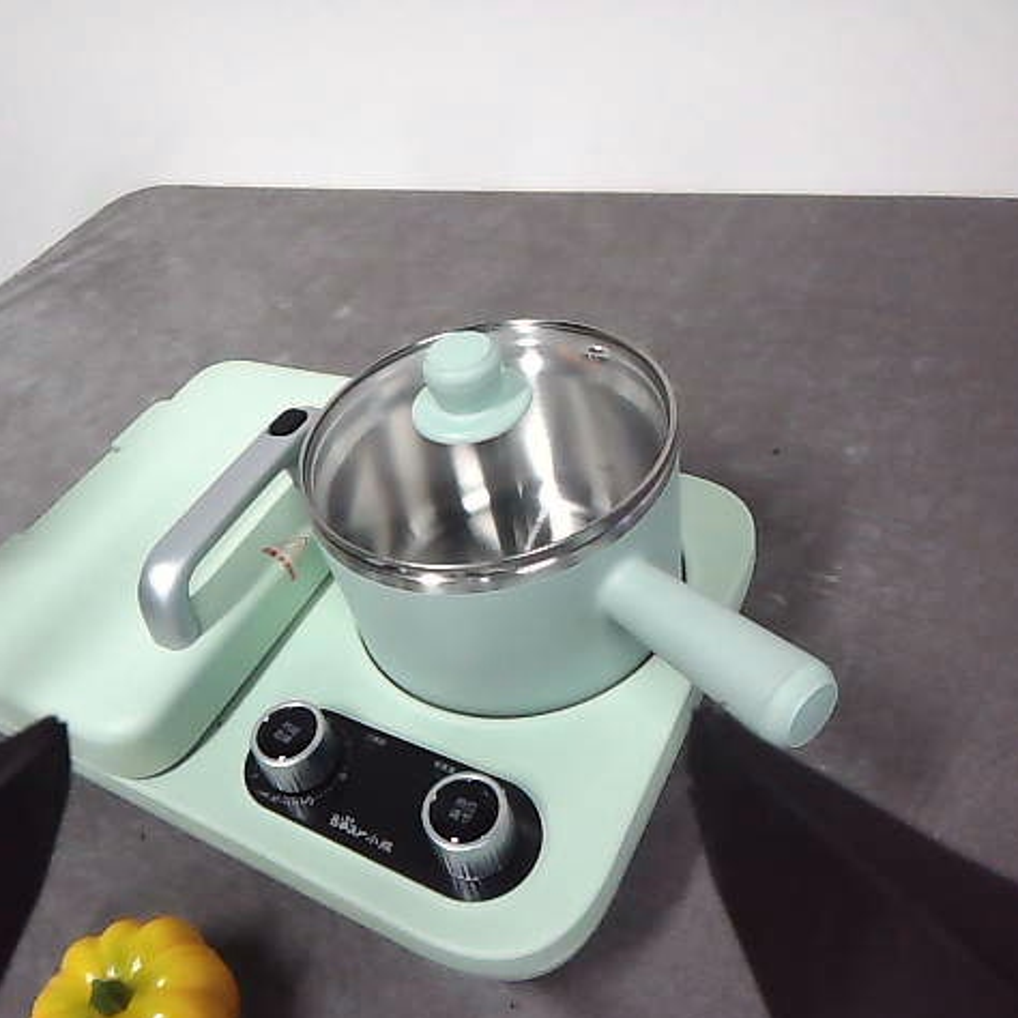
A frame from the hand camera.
approx. length of the lid located at (497, 449) (m) = 0.152
